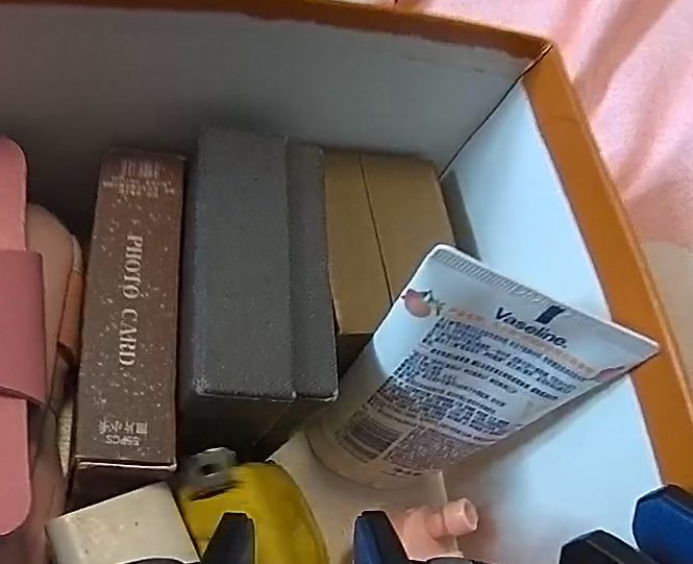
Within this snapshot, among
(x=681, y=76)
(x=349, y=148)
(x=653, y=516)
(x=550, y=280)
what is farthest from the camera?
(x=681, y=76)

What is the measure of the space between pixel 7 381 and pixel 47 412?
16 mm

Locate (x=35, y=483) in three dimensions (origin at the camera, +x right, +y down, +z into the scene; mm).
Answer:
(-73, 47, 169)

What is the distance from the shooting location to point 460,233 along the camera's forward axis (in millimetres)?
240

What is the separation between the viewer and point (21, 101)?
173mm

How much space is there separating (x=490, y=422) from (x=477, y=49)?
0.096 meters

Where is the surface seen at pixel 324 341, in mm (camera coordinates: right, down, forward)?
(-5, 13, 176)

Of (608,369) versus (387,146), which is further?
(387,146)

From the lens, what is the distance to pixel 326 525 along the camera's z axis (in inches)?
8.96

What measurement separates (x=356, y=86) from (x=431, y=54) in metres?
0.021

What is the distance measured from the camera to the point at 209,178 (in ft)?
0.603

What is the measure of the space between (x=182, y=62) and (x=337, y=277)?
0.067m

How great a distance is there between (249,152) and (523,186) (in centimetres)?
7.5

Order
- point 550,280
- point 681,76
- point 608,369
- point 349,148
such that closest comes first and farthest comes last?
point 608,369 < point 550,280 < point 349,148 < point 681,76

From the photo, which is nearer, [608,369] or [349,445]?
[608,369]

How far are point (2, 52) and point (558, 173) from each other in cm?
13.8

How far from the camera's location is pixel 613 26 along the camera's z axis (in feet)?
0.956

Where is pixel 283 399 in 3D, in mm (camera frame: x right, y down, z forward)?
(-14, 25, 167)

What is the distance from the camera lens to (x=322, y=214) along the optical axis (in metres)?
0.192

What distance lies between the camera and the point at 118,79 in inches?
6.94

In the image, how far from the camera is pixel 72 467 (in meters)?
0.166

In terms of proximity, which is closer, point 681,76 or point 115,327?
point 115,327

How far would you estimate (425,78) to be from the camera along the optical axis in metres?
0.202
